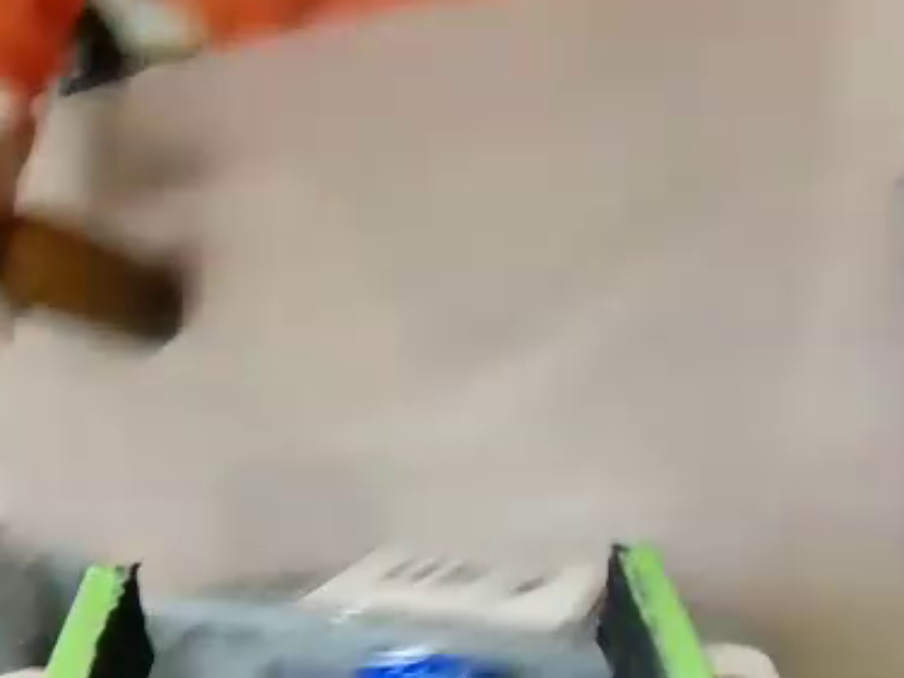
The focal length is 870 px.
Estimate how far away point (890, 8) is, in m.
0.337
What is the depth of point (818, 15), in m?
0.354
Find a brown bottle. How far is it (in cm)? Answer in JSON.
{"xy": [49, 265], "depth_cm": 41.2}
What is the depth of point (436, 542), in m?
0.391
